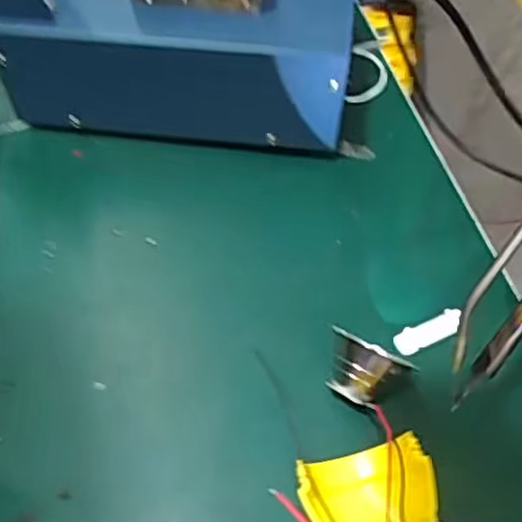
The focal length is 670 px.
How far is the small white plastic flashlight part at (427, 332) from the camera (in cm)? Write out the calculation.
Edge pixels: (393, 346), (461, 312)
Physical span ~ 3.6 cm
Apparent span = sqrt((461 - 393)**2 + (346 - 312)**2) = 76 px
Distance from the camera = focal length * physical span / apparent span = 670 * 3.6 / 76 = 31.7 cm
